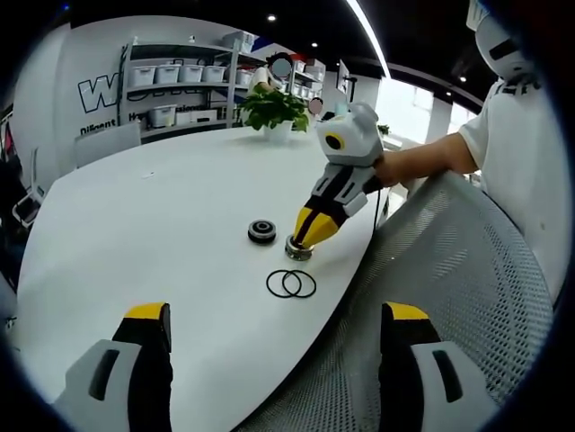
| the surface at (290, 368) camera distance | 14 cm |
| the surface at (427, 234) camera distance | 20 cm |
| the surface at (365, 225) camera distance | 37 cm |
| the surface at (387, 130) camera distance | 366 cm |
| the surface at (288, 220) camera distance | 35 cm |
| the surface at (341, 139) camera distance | 21 cm |
